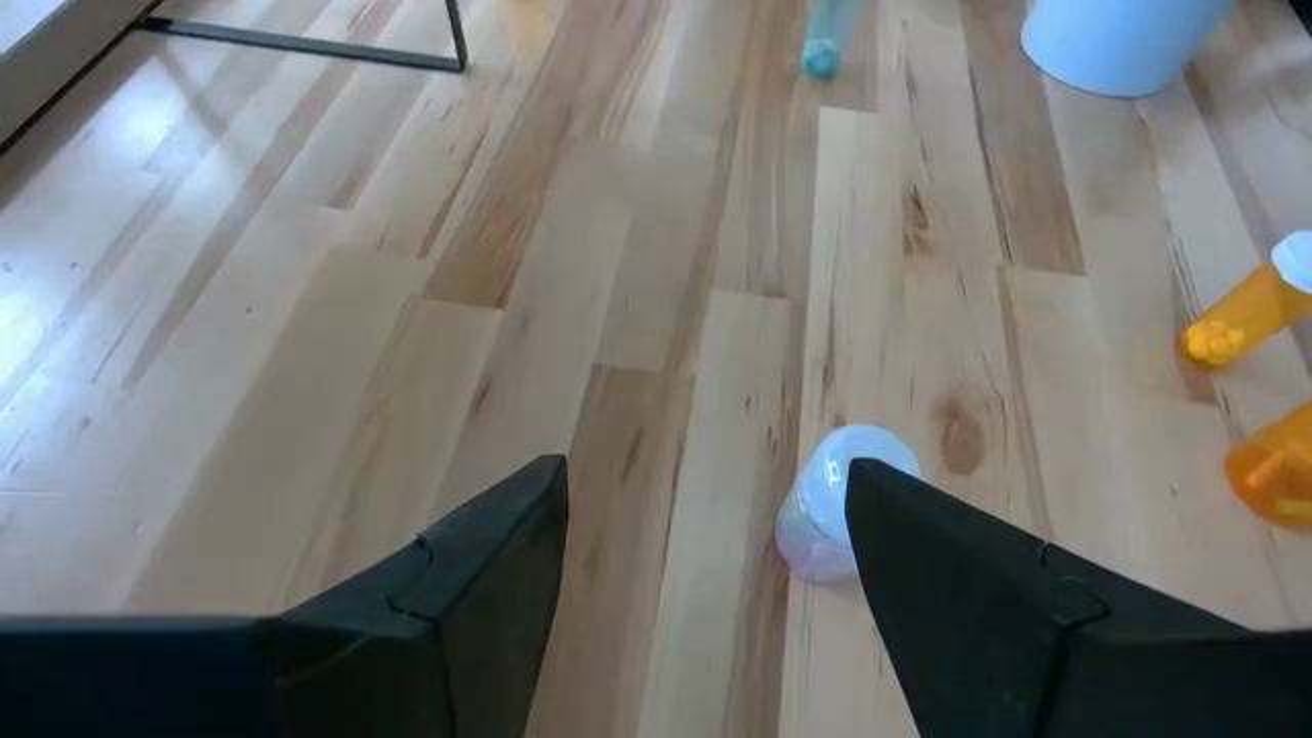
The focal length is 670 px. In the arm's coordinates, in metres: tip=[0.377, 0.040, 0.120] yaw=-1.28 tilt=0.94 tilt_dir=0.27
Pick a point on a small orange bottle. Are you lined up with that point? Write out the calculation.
Small orange bottle: at (1267, 300)
Going straight down, the gripper lands at: (683, 656)
Gap right in the picture ~ 0.229 m
Gap up in the picture ~ 0.123 m
Picture right, in the arm's axes = (cos(yaw), sin(yaw)) = (cos(-1.28), sin(-1.28)) = (0.287, -0.958)
Picture up, in the arm's axes = (-sin(yaw), cos(yaw)) = (0.958, 0.287)
Move = gap right * picture right + gap up * picture up = 0.229 * (0.287, -0.958) + 0.123 * (0.958, 0.287) = (0.184, -0.184) m
Target = tip + move = (0.377, 0.040) + (0.184, -0.184) = (0.561, -0.144) m
Length of the move = sqrt(0.184**2 + (-0.184)**2) = 0.260 m
Lined up (within 0.02 m)? 0.260 >= 0.02, so no
